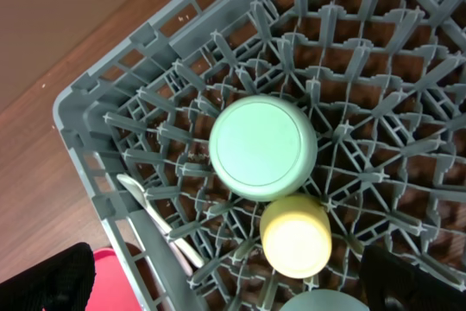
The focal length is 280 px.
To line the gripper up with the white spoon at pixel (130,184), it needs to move 12.3 cm to the left.
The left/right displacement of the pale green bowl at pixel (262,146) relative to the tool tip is 3.3 cm to the right.
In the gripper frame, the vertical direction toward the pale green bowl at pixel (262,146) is down.
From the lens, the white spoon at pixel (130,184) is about 35.4 cm away.
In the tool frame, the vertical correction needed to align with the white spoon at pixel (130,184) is 11.0 cm down.
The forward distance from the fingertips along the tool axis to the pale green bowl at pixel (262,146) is 17.8 cm.
